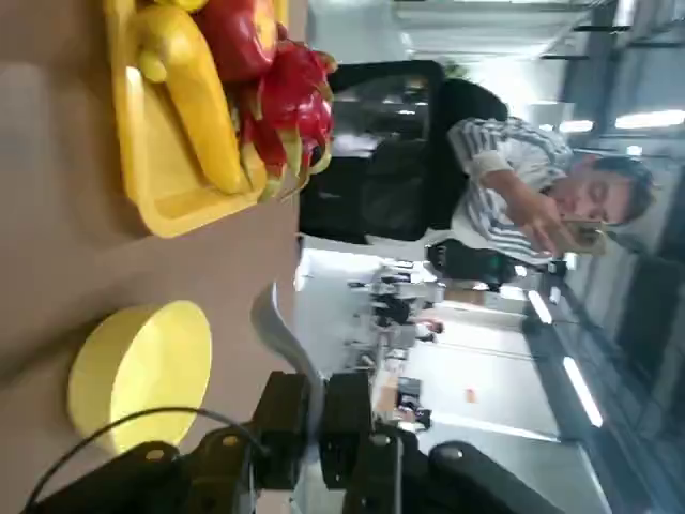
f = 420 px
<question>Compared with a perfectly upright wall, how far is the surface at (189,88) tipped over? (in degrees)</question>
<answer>roughly 19 degrees</answer>
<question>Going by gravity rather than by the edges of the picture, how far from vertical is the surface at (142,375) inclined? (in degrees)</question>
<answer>roughly 70 degrees</answer>
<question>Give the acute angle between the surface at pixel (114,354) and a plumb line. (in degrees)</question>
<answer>roughly 17 degrees</answer>
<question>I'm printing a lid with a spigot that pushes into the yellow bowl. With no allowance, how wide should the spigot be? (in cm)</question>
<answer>roughly 11.2 centimeters</answer>
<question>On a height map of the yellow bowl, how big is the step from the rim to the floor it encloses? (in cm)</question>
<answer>roughly 4.4 centimeters</answer>
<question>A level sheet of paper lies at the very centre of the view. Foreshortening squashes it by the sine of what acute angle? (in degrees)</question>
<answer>roughly 13 degrees</answer>
